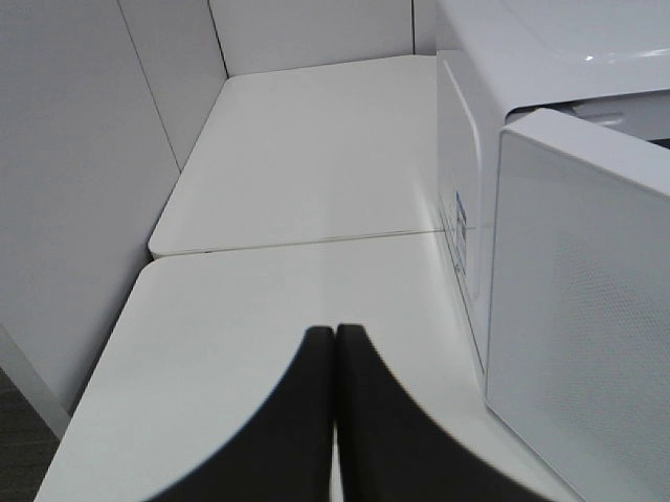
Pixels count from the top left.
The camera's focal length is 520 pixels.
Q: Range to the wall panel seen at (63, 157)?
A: Roughly 528 mm.
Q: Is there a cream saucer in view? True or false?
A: False.
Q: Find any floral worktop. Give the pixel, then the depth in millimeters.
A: Not in this picture.
